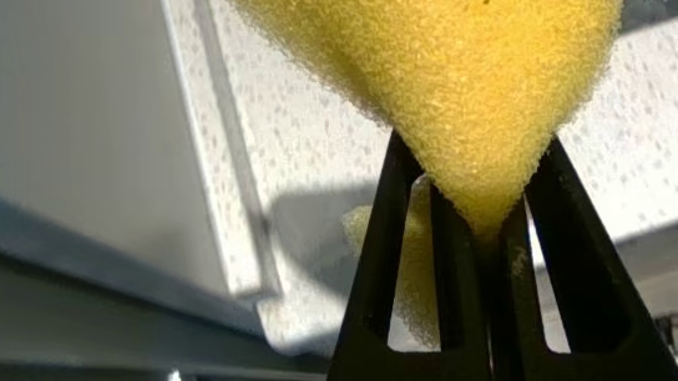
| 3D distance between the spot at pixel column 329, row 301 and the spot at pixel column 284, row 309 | 0.8 in. |
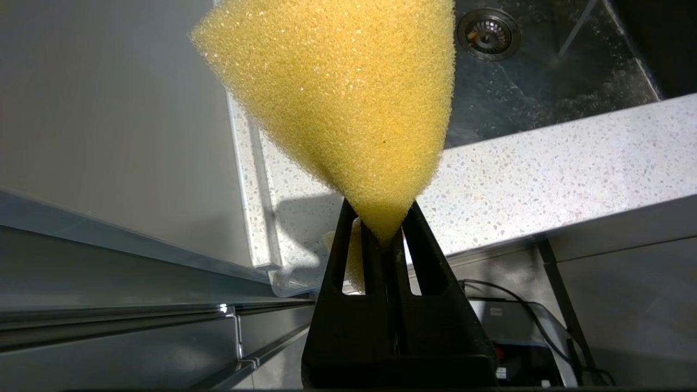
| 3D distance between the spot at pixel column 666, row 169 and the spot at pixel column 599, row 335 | 31.1 in. |
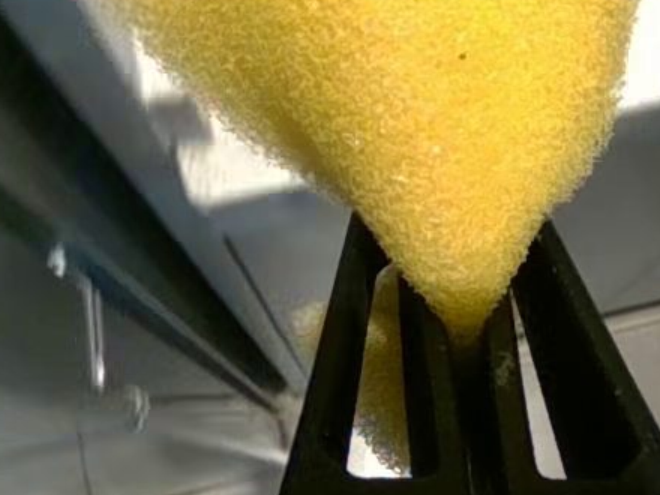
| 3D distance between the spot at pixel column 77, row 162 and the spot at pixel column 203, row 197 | 2.0 in. |
